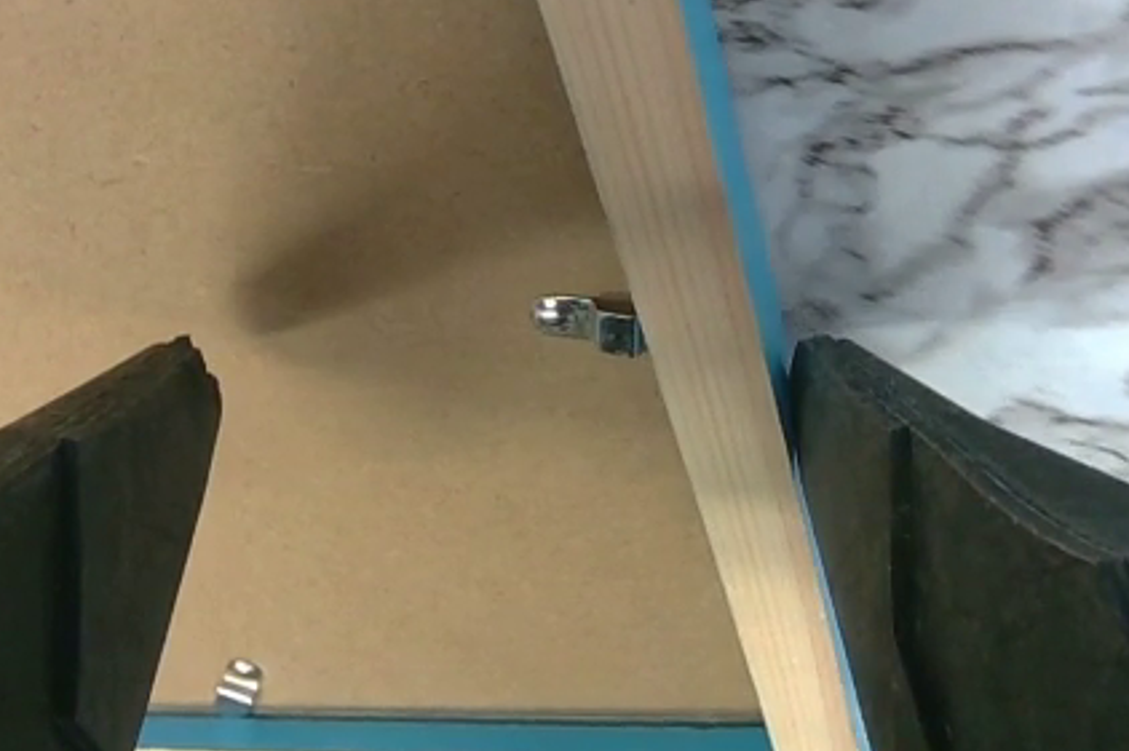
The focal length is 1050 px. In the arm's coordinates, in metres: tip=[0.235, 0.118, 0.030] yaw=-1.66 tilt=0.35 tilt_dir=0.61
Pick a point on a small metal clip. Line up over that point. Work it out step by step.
Small metal clip: pixel (603, 319)
Spot straight below the gripper: (519, 317)
Gap right in the image ≈ 0.013 m
Gap up in the image ≈ 0.002 m
Image right, in the arm's axes = (cos(yaw), sin(yaw)) = (cos(-1.66), sin(-1.66)) = (-0.089, -0.996)
Image up, in the arm's axes = (-sin(yaw), cos(yaw)) = (0.996, -0.089)
Move = gap right × image right + gap up × image up = 0.013 × (-0.089, -0.996) + 0.002 × (0.996, -0.089) = (0.001, -0.013) m
New position = tip + move = (0.235, 0.118) + (0.001, -0.013) = (0.236, 0.105) m
Distance to move = √(0.001² + (-0.013)²) = 0.013 m
Lined up to begin with (within 0.02 m)? 0.013 < 0.02, so yes
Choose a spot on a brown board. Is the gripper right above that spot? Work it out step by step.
Brown board: pixel (111, 25)
Spot straight below the gripper: (519, 317)
Gap right in the image ≈ -0.057 m
Gap up in the image ≈ 0.043 m
Image right, in the arm's axes = (cos(yaw), sin(yaw)) = (cos(-1.66), sin(-1.66)) = (-0.089, -0.996)
Image up, in the arm's axes = (-sin(yaw), cos(yaw)) = (0.996, -0.089)
Move = gap right × image right + gap up × image up = -0.057 × (-0.089, -0.996) + 0.043 × (0.996, -0.089) = (0.048, 0.053) m
New position = tip + move = (0.235, 0.118) + (0.048, 0.053) = (0.283, 0.171) m
Distance to move = √(0.048² + 0.053²) = 0.072 m
Lined up (within 0.02 m)? 0.072 ≥ 0.02, so no
